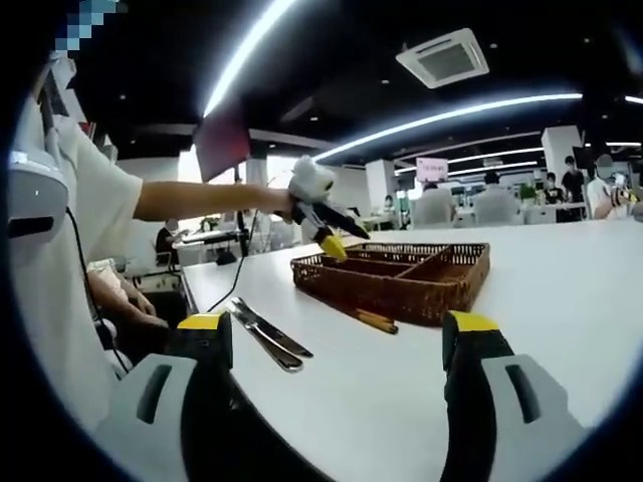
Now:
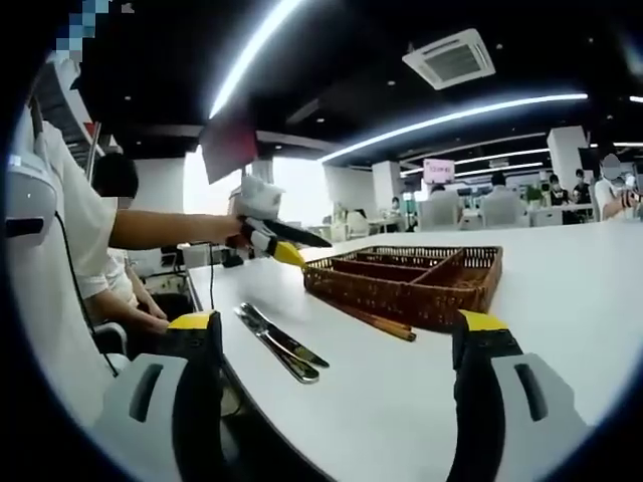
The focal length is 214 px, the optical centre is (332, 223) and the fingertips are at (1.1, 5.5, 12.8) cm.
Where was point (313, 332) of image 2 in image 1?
[300, 324]
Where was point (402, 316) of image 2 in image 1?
[386, 310]
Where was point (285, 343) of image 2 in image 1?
[273, 335]
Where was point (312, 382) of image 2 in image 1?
[297, 371]
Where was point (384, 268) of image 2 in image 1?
[371, 264]
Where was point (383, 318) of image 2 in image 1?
[367, 312]
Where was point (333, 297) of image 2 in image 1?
[320, 292]
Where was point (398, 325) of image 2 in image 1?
[381, 318]
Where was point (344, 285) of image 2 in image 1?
[330, 280]
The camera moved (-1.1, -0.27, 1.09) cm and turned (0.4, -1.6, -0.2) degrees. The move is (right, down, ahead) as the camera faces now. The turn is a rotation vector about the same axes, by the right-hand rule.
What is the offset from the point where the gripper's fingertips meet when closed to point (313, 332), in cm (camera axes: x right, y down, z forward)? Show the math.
In image 1: (300, 324)
Lens distortion: small
Without the rotation = (300, 324) rotated by (-0.4, 1.6, 0.2) degrees = (306, 325)
Disparity in x = 306 - 313 = -7 px, too small to triangulate
Depth by eye ~ 24.6 cm
Right of the camera ~ -2.5 cm
Down from the camera ~ 13.9 cm
From the fingertips = (right, down, depth) - fingertips = (-2.5, 13.9, 24.6) - (1.1, 5.5, 12.8) = (-3.6, 8.4, 11.8) cm
Between the fingers? no
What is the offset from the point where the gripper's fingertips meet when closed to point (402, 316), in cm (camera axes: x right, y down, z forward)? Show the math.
In image 1: (386, 310)
Lens distortion: too large to triangulate
Depth by eye ~ 24.3 cm
Right of the camera ~ 8.9 cm
Down from the camera ~ 11.9 cm
From the fingertips = (right, down, depth) - fingertips = (8.9, 11.9, 24.3) - (1.1, 5.5, 12.8) = (7.8, 6.4, 11.5) cm
Between the fingers? no
